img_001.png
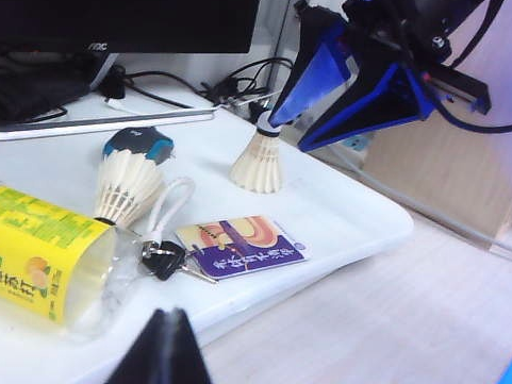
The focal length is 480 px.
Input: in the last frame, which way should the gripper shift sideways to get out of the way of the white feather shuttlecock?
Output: Right.
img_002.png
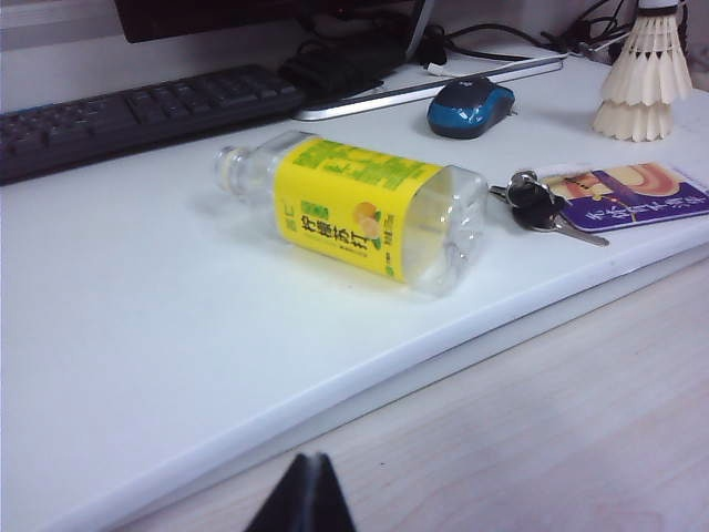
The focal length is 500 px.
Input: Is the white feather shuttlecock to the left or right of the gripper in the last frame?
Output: Right.
